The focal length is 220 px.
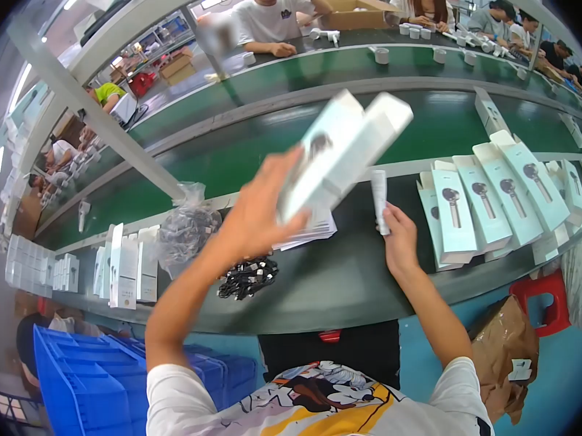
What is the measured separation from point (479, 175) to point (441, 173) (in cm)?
8.9

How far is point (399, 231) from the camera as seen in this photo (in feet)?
1.173

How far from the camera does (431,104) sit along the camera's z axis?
0.558 meters

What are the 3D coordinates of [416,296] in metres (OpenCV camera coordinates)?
(0.213, 0.131, 0.319)

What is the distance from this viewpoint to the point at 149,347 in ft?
0.819

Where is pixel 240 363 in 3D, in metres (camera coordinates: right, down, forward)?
(-0.287, 0.829, 1.054)

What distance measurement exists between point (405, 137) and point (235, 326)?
2.182ft

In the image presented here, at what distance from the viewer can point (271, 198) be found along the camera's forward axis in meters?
0.253

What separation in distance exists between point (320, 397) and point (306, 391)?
0.090 feet

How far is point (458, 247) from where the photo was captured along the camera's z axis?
271mm

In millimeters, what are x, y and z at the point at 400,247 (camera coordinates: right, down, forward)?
(183, 48, 340)

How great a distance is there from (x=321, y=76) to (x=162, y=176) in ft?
4.081

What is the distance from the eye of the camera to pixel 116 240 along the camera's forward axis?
1.563 feet

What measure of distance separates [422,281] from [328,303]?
19.4 cm

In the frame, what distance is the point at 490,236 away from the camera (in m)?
0.258

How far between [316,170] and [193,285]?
0.209 metres

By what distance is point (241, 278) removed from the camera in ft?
1.473

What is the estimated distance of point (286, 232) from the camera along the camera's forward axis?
25.0cm
